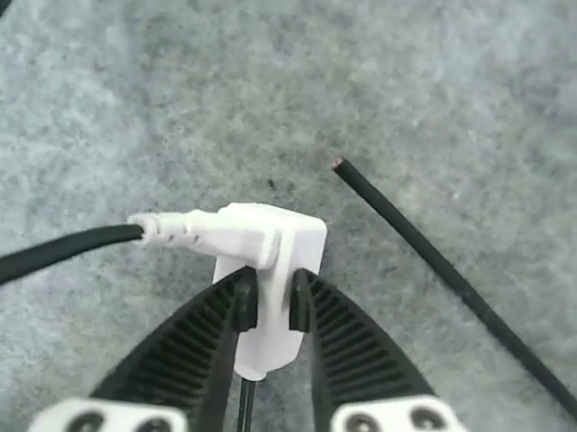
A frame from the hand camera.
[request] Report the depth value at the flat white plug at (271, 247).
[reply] 4.7 in
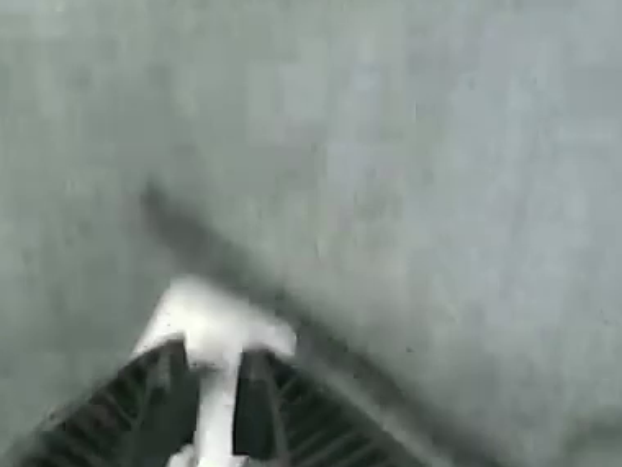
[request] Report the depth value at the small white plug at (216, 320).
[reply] 6.7 in
